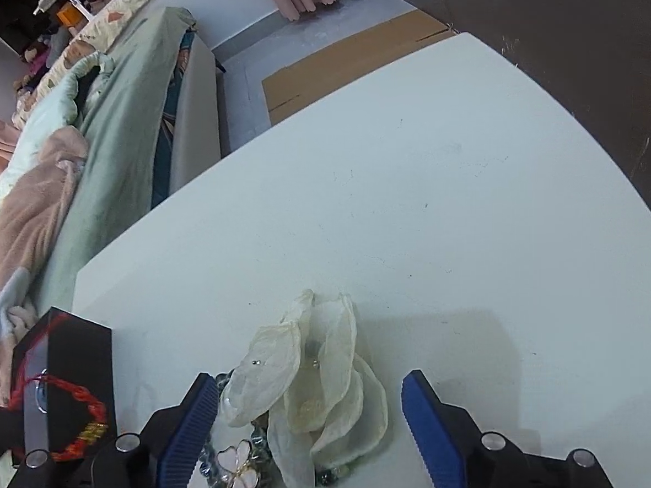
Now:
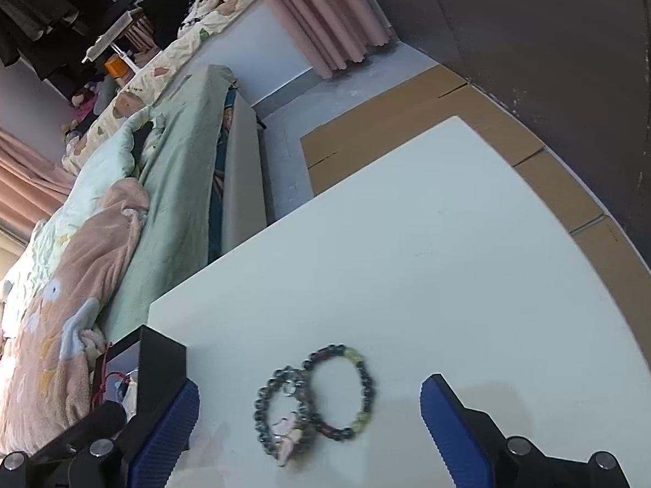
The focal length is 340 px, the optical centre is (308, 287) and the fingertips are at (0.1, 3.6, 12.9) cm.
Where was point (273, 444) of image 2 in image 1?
[220, 481]
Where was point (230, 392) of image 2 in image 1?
[163, 397]
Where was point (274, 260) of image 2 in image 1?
[219, 210]
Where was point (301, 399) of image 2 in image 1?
[255, 424]
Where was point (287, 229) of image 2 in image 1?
[238, 167]
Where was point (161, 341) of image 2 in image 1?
[76, 325]
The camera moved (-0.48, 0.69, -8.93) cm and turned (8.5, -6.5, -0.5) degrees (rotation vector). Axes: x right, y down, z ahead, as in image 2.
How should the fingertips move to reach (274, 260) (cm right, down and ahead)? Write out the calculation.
In image 1: (219, 210)
Lens distortion: too large to triangulate
Estimated depth ≈ 33.1 cm
Right of the camera = (x - centre x) * depth / focal length = (274 - 308) * 33.1 / 340 = -3.3 cm
Down from the camera = (y - centre y) * depth / focal length = (260 - 287) * 33.1 / 340 = -2.6 cm
Offset = (right, down, depth) - fingertips = (-3.3, -2.6, 33.1) - (0.1, 3.6, 12.9) = (-3.4, -6.2, 20.2) cm
Is that point where the fingertips would close? no
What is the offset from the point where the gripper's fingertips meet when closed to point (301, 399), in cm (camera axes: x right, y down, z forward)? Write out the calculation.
In image 1: (255, 424)
Lens distortion: small
Corrected for the turn = (255, 424) rotated by (-8.5, 6.5, 0.5) degrees = (290, 484)
Shift in y = 484 - 399 = 85 px
Pixels from centre = 484 - 287 = 197 px
Depth = (focal length * move down - pixels from centre * move ahead) / shift = (340 * 0.69 - 197 * (-8.93)) / 85 = (234.6 - (-1759.21)) / 85 = 1993.81 / 85 = 23.5 cm
Right of the camera ≈ -0.5 cm
Down from the camera ≈ 8.0 cm
Offset = (right, down, depth) - fingertips = (-0.5, 8.0, 23.5) - (0.1, 3.6, 12.9) = (-0.6, 4.4, 10.6) cm
Is that point where the fingertips would close? no
